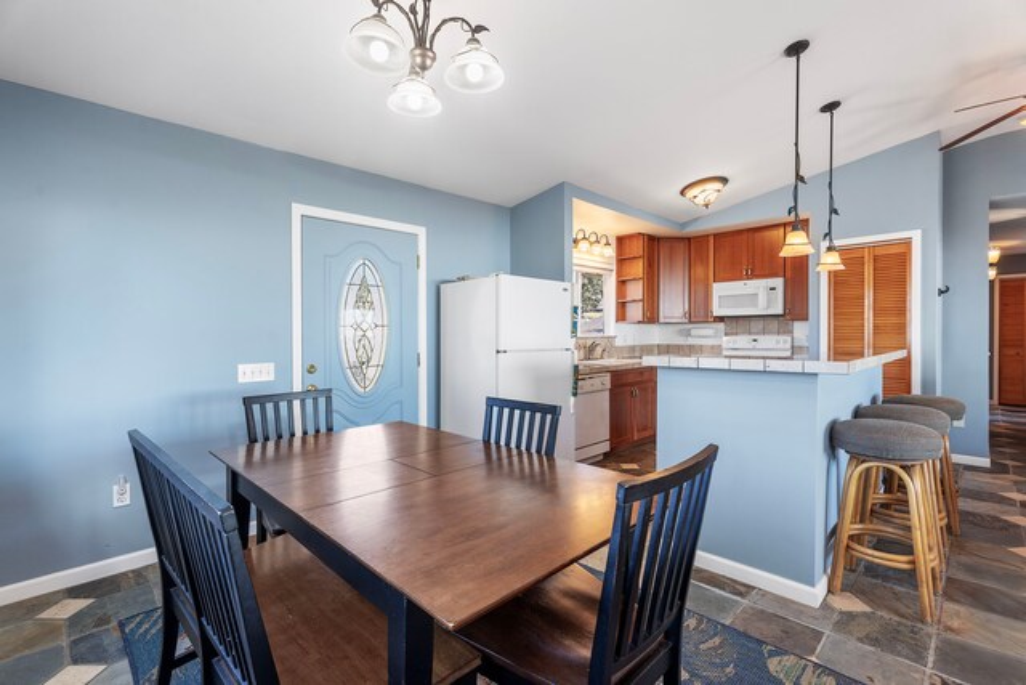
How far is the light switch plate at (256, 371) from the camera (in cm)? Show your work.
Opposite edges: (236, 374), (275, 371)
Real span ≈ 22.7 cm
Span in the image = sqrt((275 - 236)^2 + (374 - 371)^2) = 39 px
Focal length ≈ 470 px
Depth = focal length * real span / span in the image = 470 * 22.7 / 39 = 273.6 cm
